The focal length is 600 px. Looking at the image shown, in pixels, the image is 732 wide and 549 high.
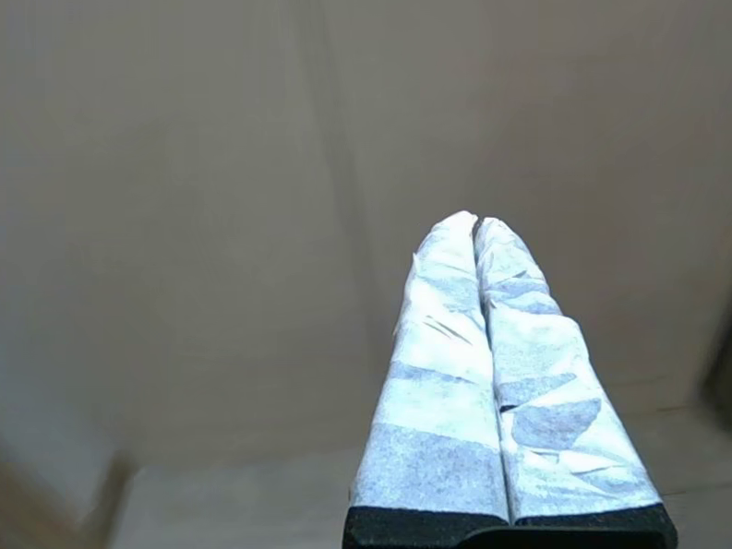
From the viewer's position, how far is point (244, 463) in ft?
3.60

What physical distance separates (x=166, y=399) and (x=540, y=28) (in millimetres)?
746

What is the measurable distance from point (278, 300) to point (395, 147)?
0.907 ft

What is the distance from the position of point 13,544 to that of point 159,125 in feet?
1.91

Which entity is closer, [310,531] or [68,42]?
[68,42]

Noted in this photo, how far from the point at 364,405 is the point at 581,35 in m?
0.65

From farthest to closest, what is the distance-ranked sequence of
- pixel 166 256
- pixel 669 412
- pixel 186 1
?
pixel 669 412 > pixel 166 256 > pixel 186 1

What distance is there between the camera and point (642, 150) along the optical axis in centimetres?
64.6

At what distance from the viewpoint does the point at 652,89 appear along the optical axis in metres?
0.59

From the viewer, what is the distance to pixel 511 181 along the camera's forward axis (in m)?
0.67

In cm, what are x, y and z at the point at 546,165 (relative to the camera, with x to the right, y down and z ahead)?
(20.4, -12.3, 65.8)

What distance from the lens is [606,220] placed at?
0.72 m

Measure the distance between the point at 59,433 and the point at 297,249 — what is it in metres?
0.51

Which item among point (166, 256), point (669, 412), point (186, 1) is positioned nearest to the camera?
point (186, 1)

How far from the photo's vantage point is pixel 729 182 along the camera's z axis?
0.68m

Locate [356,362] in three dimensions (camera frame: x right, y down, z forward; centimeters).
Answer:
(-1.1, 13.0, 90.2)

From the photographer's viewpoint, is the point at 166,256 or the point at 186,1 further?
the point at 166,256

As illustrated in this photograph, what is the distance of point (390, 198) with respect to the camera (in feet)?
2.25

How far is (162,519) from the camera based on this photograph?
1.05 m

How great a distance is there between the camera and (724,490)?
0.92m

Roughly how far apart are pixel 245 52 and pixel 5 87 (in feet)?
0.73

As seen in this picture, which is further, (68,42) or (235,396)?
(235,396)

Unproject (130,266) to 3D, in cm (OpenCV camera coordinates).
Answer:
(-27.9, -1.0, 74.7)
